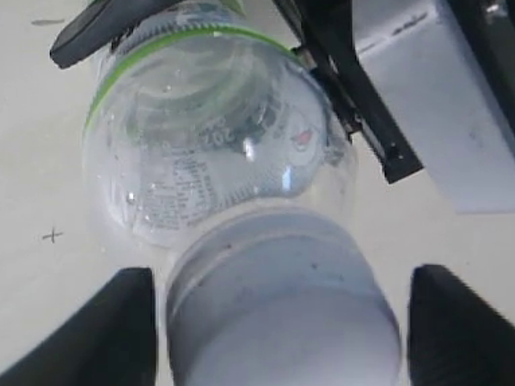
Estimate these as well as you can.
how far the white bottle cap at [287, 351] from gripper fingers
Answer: 0.009 metres
